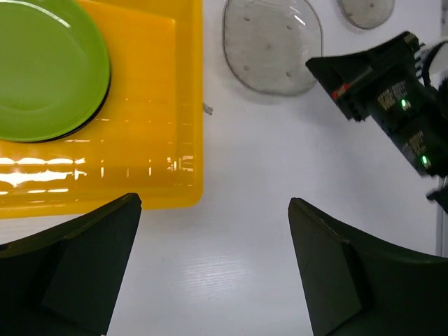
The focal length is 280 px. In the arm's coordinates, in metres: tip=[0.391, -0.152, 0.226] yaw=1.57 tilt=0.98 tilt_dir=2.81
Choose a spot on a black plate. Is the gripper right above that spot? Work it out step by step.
Black plate: at (106, 97)
Spot straight below the gripper: (145, 187)
Offset right in the image ≈ -0.048 m
Offset up in the image ≈ 0.096 m
Image right, in the arm's axes = (cos(yaw), sin(yaw)) = (cos(1.57), sin(1.57)) = (0.001, 1.000)
Image up, in the arm's axes = (-sin(yaw), cos(yaw)) = (-1.000, 0.001)
Move = offset right × image right + offset up × image up = -0.048 × (0.001, 1.000) + 0.096 × (-1.000, 0.001) = (-0.096, -0.048) m
New position = tip + move = (0.391, -0.152) + (-0.096, -0.048) = (0.295, -0.200) m
Distance to move = √((-0.096)² + (-0.048)²) = 0.107 m
Lined up (within 0.02 m)? 0.107 ≥ 0.02, so no
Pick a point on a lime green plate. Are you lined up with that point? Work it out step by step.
Lime green plate: at (49, 70)
Spot straight below the gripper: (145, 187)
Offset right in the image ≈ -0.101 m
Offset up in the image ≈ 0.117 m
Image right, in the arm's axes = (cos(yaw), sin(yaw)) = (cos(1.57), sin(1.57)) = (0.001, 1.000)
Image up, in the arm's axes = (-sin(yaw), cos(yaw)) = (-1.000, 0.001)
Move = offset right × image right + offset up × image up = -0.101 × (0.001, 1.000) + 0.117 × (-1.000, 0.001) = (-0.117, -0.101) m
New position = tip + move = (0.391, -0.152) + (-0.117, -0.101) = (0.274, -0.253) m
Distance to move = √((-0.117)² + (-0.101)²) = 0.155 m
Lined up (within 0.02 m)? 0.155 ≥ 0.02, so no
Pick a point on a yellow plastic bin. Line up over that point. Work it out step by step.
Yellow plastic bin: at (185, 126)
Spot straight below the gripper: (145, 187)
Offset right in the image ≈ 0.039 m
Offset up in the image ≈ 0.072 m
Image right, in the arm's axes = (cos(yaw), sin(yaw)) = (cos(1.57), sin(1.57)) = (0.001, 1.000)
Image up, in the arm's axes = (-sin(yaw), cos(yaw)) = (-1.000, 0.001)
Move = offset right × image right + offset up × image up = 0.039 × (0.001, 1.000) + 0.072 × (-1.000, 0.001) = (-0.072, 0.039) m
New position = tip + move = (0.391, -0.152) + (-0.072, 0.039) = (0.319, -0.113) m
Distance to move = √((-0.072)² + 0.039²) = 0.082 m
Already lined up (within 0.02 m)? 0.082 ≥ 0.02, so no
